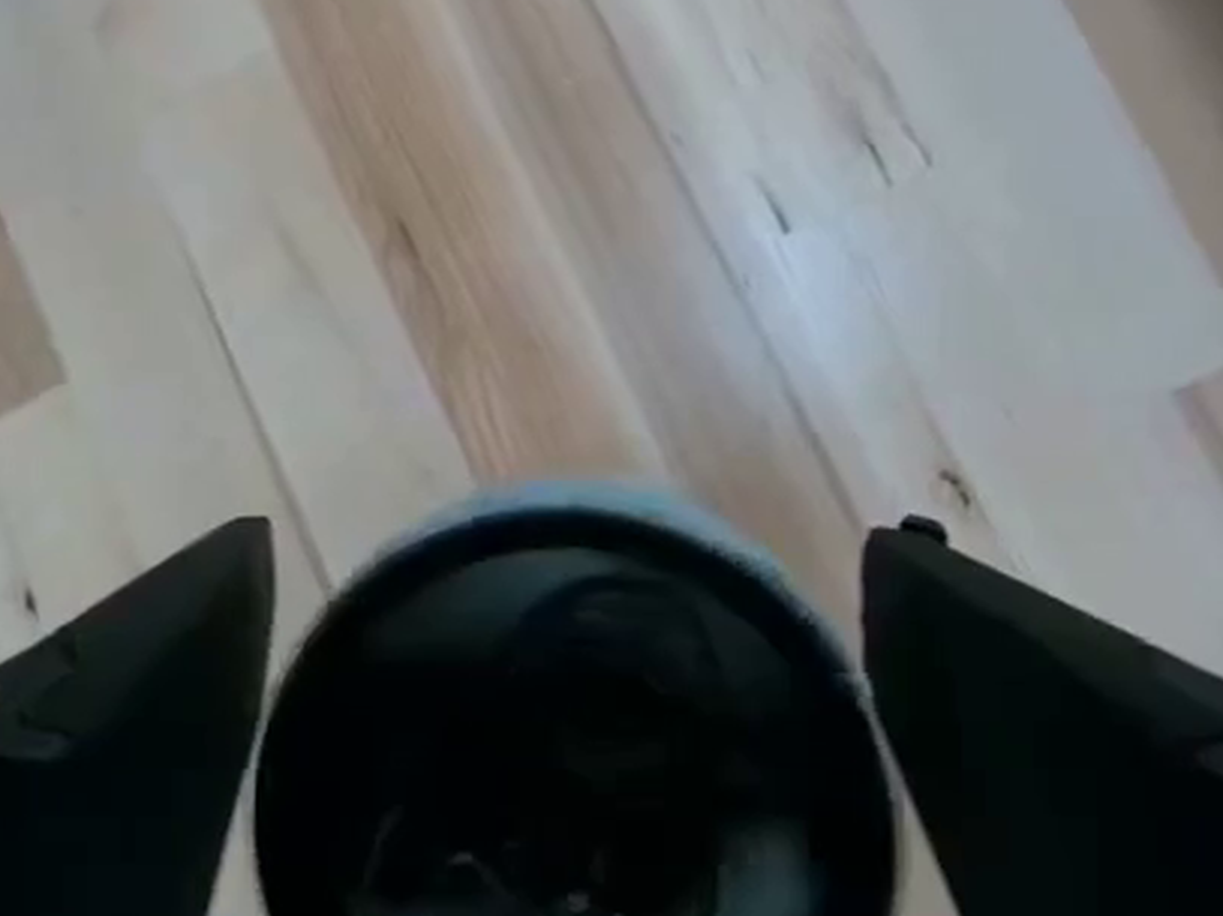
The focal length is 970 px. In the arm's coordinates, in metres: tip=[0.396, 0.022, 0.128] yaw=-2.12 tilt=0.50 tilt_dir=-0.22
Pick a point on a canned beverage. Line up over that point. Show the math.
Canned beverage: at (569, 713)
Going straight down, the gripper lands at: (580, 569)
Error right in the picture: about -0.001 m
Error up in the picture: about -0.014 m
Picture right, in the arm's axes = (cos(yaw), sin(yaw)) = (cos(-2.12), sin(-2.12)) = (-0.522, -0.853)
Picture up, in the arm's axes = (-sin(yaw), cos(yaw)) = (0.853, -0.522)
Move = error right * picture right + error up * picture up = -0.001 * (-0.522, -0.853) + (-0.014) * (0.853, -0.522) = (-0.011, 0.008) m
Target = tip + move = (0.396, 0.022) + (-0.011, 0.008) = (0.385, 0.030) m
Length of the move = sqrt((-0.011)^2 + 0.008^2) = 0.014 m
Already lined up (within 0.02 m)? 0.014 < 0.02, so yes
